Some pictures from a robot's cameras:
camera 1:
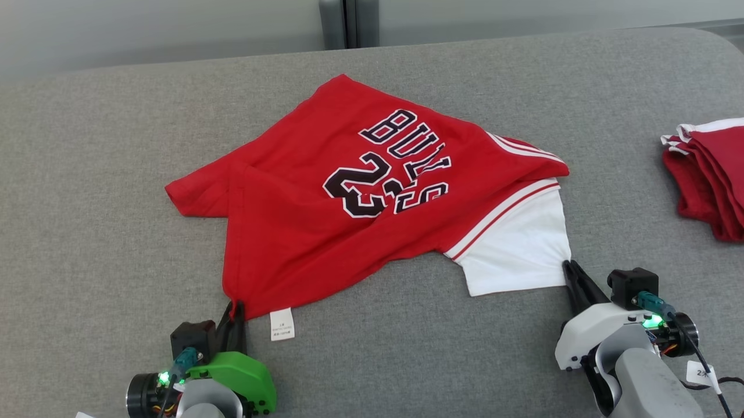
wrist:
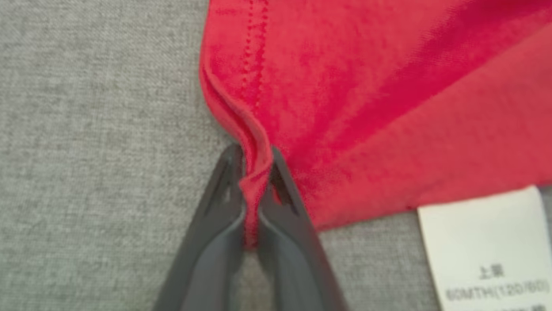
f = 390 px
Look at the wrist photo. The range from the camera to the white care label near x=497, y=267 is 9.2 cm.
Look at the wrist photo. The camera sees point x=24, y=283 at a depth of 7.8 cm.
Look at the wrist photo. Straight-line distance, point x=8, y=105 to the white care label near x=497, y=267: 12.5 cm.
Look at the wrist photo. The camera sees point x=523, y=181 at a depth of 10.4 cm.
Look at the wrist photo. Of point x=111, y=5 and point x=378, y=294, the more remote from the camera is point x=111, y=5.
